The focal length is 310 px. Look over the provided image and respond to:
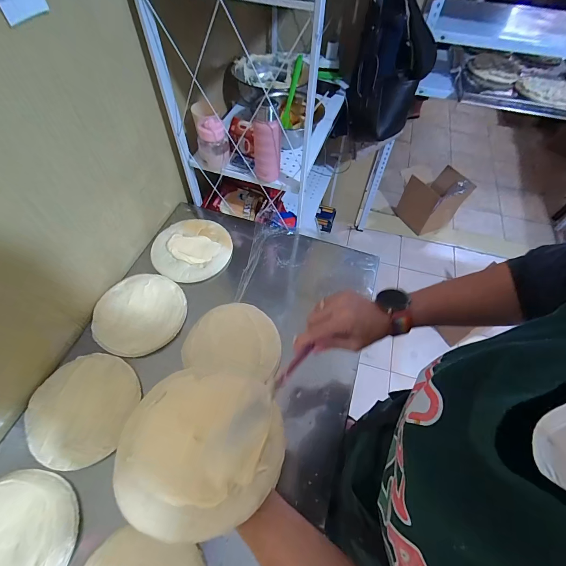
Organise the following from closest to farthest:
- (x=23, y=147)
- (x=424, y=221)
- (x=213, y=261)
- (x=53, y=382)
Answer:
(x=23, y=147), (x=53, y=382), (x=213, y=261), (x=424, y=221)

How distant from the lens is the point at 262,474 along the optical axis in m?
0.334

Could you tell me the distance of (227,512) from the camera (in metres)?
0.307

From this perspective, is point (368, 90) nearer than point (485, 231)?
Yes

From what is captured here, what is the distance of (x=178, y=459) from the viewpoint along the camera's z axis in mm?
328

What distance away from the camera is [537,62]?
1210 mm

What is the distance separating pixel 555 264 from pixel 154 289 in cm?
71.9

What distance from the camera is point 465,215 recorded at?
1871 millimetres

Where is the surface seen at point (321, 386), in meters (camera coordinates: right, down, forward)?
(0.079, 0.214, 0.634)

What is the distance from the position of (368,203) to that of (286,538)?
5.715 ft

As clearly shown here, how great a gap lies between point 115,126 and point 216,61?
0.539 m

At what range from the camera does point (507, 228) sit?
185.1 centimetres

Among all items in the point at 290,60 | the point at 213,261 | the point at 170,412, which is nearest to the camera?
the point at 170,412

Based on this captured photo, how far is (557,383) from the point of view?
0.153 m

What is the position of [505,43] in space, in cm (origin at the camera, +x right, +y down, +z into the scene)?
(75.7, -81.4, 104.0)

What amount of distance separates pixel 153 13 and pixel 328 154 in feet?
2.771

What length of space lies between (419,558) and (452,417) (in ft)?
0.319

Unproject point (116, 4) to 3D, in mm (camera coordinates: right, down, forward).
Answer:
(-286, -478, 525)

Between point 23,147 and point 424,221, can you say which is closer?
point 23,147

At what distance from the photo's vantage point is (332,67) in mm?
1119

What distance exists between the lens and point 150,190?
2.597ft

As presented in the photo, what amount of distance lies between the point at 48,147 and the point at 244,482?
1.859 feet
